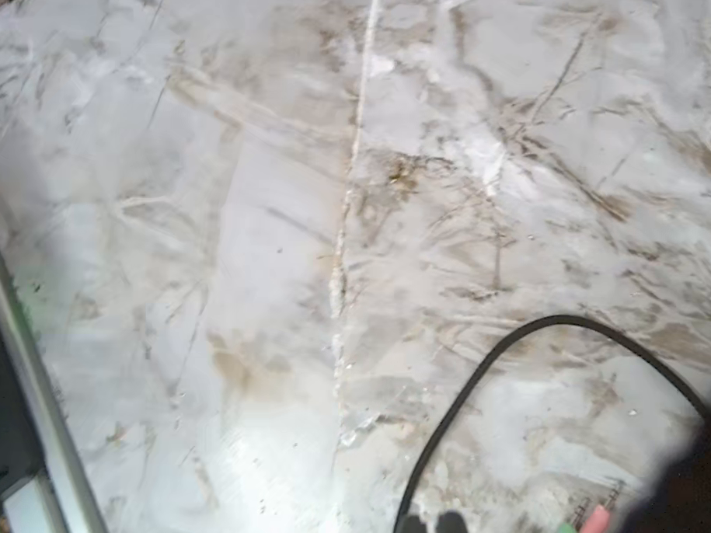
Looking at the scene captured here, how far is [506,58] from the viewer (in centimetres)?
33.0

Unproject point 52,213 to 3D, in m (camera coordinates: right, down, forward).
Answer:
(-0.203, -0.036, 0.392)

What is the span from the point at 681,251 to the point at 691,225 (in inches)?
0.61

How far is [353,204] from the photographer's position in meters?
0.331

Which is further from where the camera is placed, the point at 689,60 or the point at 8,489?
the point at 8,489

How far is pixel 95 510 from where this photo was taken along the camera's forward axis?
12.99 inches

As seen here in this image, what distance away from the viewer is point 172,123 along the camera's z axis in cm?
38.7

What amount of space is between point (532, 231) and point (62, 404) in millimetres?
298

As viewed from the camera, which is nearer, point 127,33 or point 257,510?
point 257,510

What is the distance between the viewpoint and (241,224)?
0.350 m

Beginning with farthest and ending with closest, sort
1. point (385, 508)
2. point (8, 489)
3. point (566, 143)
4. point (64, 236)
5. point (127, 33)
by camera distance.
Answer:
point (127, 33), point (64, 236), point (8, 489), point (566, 143), point (385, 508)

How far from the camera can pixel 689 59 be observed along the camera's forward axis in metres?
0.296

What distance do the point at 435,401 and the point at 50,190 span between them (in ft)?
0.986

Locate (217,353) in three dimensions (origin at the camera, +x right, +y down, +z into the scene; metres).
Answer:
(-0.079, 0.047, 0.330)

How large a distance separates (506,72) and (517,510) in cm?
24.5

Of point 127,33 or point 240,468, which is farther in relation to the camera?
point 127,33

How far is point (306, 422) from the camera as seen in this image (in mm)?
304

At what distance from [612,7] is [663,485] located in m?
0.274

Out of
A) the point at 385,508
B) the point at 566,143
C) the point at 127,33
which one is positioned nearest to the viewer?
the point at 385,508

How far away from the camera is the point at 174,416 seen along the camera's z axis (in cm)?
32.6

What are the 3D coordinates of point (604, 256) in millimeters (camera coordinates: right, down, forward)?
(142, -5, 280)

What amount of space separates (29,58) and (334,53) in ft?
0.807

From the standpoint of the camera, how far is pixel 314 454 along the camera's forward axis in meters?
0.297
